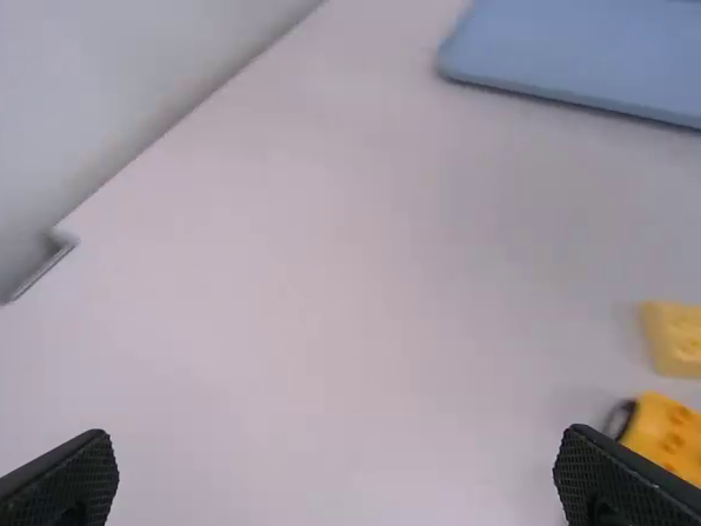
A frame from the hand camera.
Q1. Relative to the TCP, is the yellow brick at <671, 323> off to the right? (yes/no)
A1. yes

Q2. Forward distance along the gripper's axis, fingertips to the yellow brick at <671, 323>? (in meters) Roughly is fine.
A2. around 0.15 m

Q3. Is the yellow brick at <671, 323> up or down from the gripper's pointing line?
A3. down

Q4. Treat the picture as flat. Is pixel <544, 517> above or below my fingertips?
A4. below

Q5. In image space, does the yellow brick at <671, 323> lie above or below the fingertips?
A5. above

